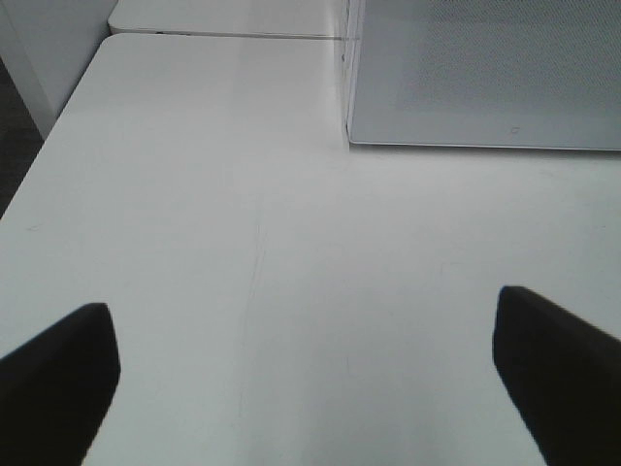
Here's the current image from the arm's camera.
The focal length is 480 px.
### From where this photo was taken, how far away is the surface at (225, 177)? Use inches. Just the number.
21

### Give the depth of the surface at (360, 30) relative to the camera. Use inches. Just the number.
17

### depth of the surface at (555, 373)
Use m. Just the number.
0.10

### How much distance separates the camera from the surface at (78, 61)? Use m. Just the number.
0.64

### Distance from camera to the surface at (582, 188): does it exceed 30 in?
No

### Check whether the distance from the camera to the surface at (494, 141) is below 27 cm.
No

